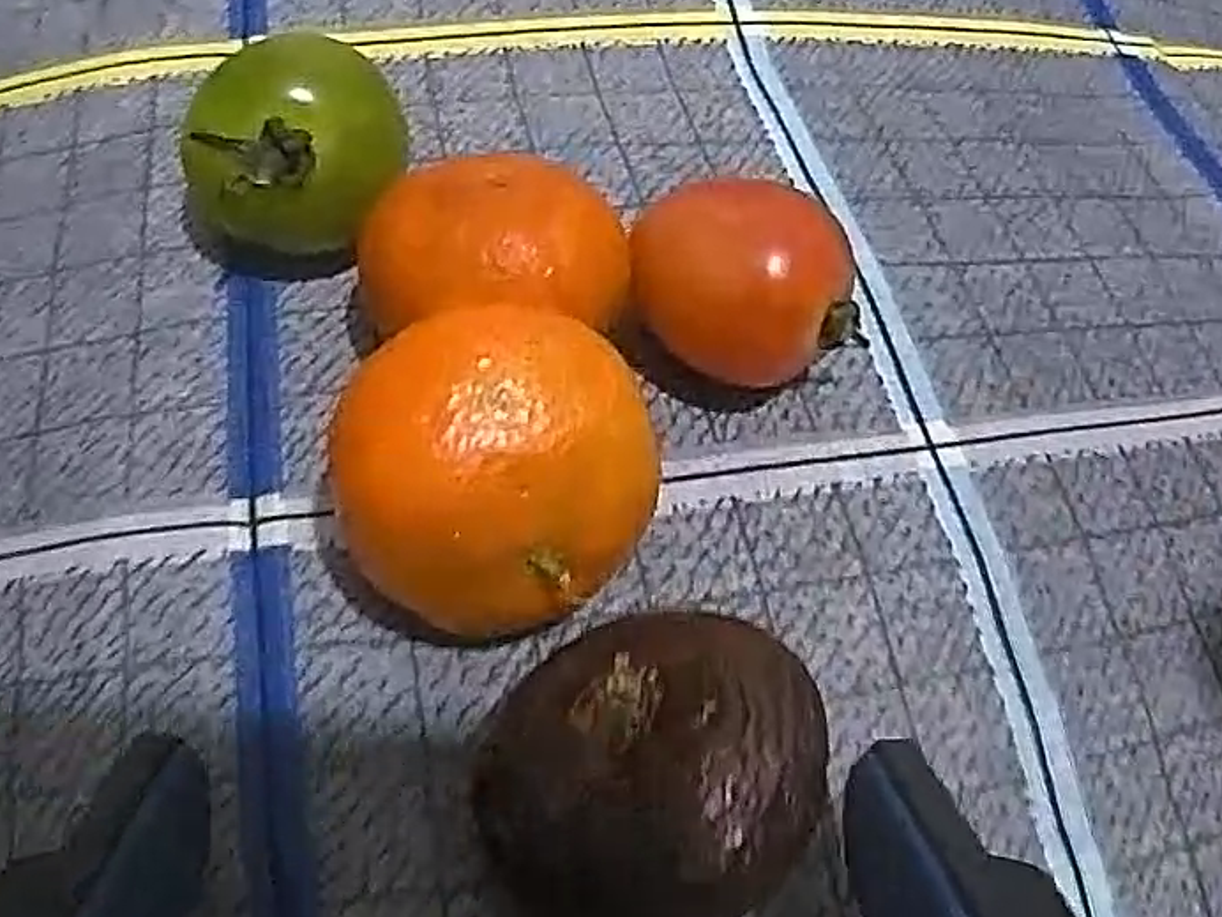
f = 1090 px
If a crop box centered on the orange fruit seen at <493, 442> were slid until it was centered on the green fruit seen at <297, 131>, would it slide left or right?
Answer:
Left.
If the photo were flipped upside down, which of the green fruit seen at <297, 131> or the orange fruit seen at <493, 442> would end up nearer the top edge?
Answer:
The orange fruit.
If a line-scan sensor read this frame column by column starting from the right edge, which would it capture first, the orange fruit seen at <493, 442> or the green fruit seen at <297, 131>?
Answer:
The orange fruit.
